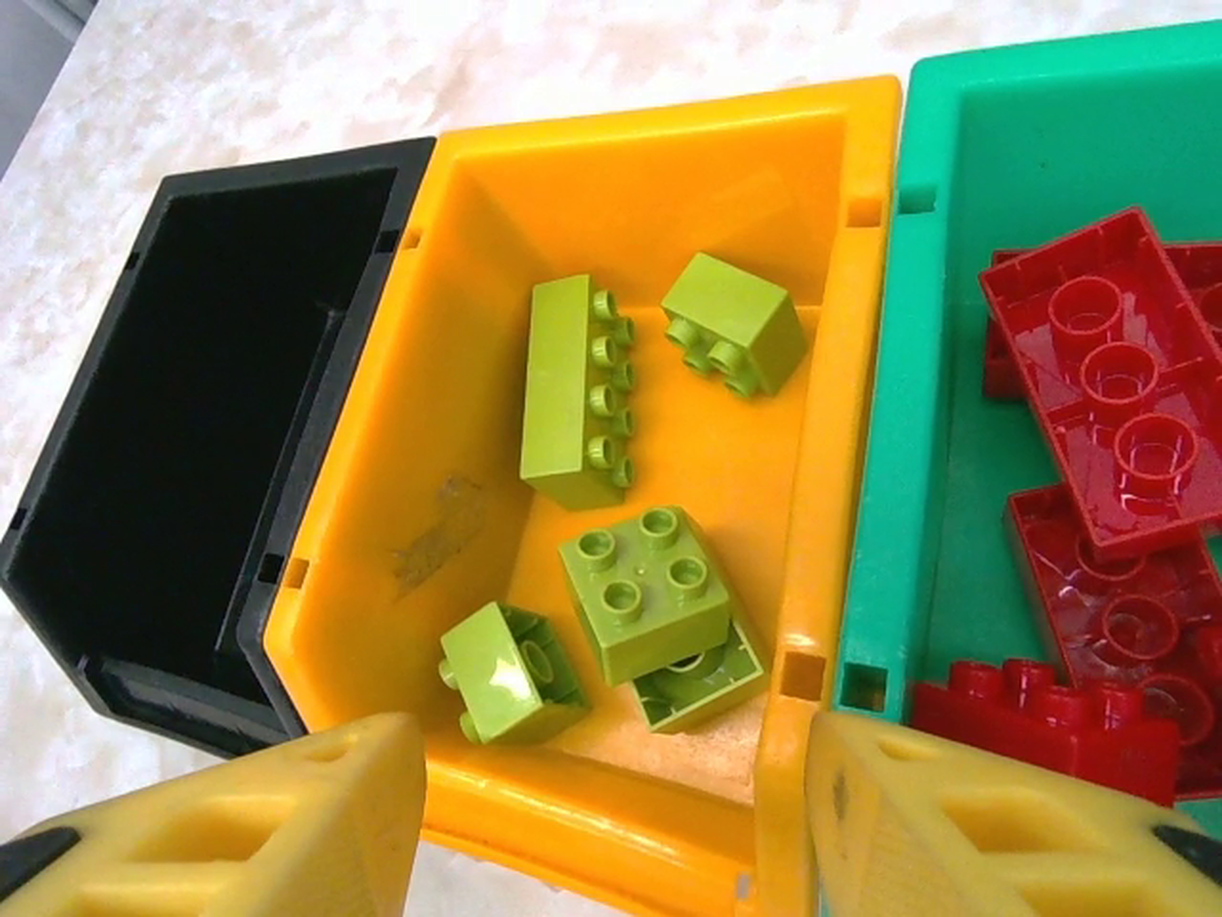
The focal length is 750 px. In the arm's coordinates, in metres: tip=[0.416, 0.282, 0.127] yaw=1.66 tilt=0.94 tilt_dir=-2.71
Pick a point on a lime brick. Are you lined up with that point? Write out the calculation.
Lime brick: at (736, 325)
Where the gripper would land if lowered vertically: (801, 769)
Offset right in the picture ≈ 0.003 m
Offset up in the picture ≈ 0.109 m
Picture right, in the arm's axes = (cos(yaw), sin(yaw)) = (cos(1.66), sin(1.66)) = (-0.089, 0.996)
Picture up, in the arm's axes = (-sin(yaw), cos(yaw)) = (-0.996, -0.089)
Move = offset right × picture right + offset up × picture up = 0.003 × (-0.089, 0.996) + 0.109 × (-0.996, -0.089) = (-0.109, -0.007) m
New position = tip + move = (0.416, 0.282) + (-0.109, -0.007) = (0.307, 0.275) m
Length of the move = √((-0.109)² + (-0.007)²) = 0.109 m
Lined up (within 0.02 m)? 0.109 ≥ 0.02, so no
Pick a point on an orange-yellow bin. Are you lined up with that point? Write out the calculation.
Orange-yellow bin: at (422, 530)
Where the gripper would land if lowered vertically: (801, 769)
Offset right in the picture ≈ -0.081 m
Offset up in the picture ≈ 0.059 m
Picture right, in the arm's axes = (cos(yaw), sin(yaw)) = (cos(1.66), sin(1.66)) = (-0.089, 0.996)
Picture up, in the arm's axes = (-sin(yaw), cos(yaw)) = (-0.996, -0.089)
Move = offset right × picture right + offset up × picture up = -0.081 × (-0.089, 0.996) + 0.059 × (-0.996, -0.089) = (-0.052, -0.086) m
New position = tip + move = (0.416, 0.282) + (-0.052, -0.086) = (0.364, 0.196) m
Length of the move = √((-0.052)² + (-0.086)²) = 0.100 m
Lined up (within 0.02 m)? 0.100 ≥ 0.02, so no
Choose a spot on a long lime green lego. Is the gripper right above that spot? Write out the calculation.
Long lime green lego: at (579, 371)
Where the gripper would land if lowered vertically: (801, 769)
Offset right in the picture ≈ -0.043 m
Offset up in the picture ≈ 0.105 m
Picture right, in the arm's axes = (cos(yaw), sin(yaw)) = (cos(1.66), sin(1.66)) = (-0.089, 0.996)
Picture up, in the arm's axes = (-sin(yaw), cos(yaw)) = (-0.996, -0.089)
Move = offset right × picture right + offset up × picture up = -0.043 × (-0.089, 0.996) + 0.105 × (-0.996, -0.089) = (-0.101, -0.052) m
New position = tip + move = (0.416, 0.282) + (-0.101, -0.052) = (0.315, 0.230) m
Length of the move = √((-0.101)² + (-0.052)²) = 0.114 m
Lined up (within 0.02 m)? 0.114 ≥ 0.02, so no
